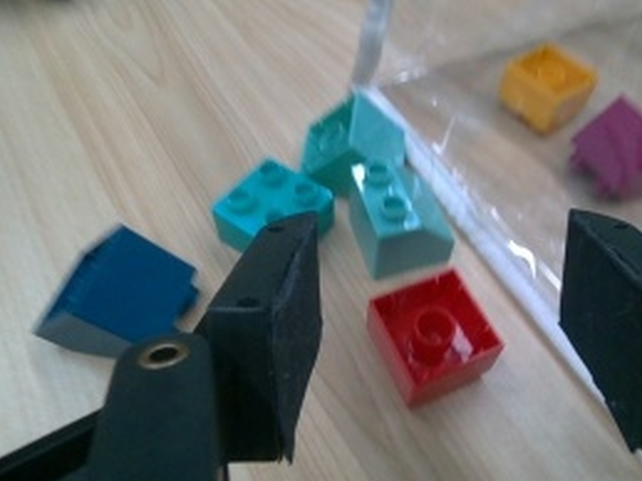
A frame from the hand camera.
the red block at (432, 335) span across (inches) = 1.3
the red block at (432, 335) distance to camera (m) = 0.175
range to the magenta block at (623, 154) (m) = 0.224
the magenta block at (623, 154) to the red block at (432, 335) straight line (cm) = 11.6
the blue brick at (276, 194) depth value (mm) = 195
